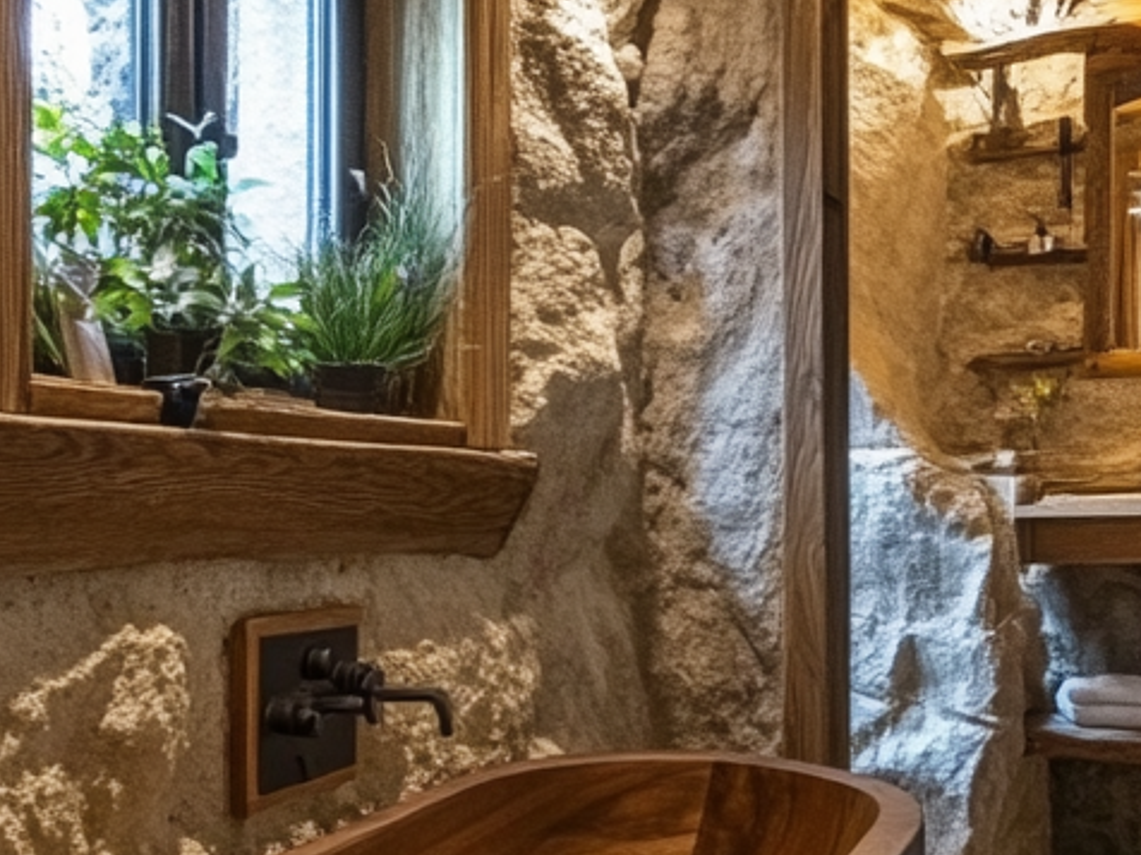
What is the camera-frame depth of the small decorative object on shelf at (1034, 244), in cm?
325.8
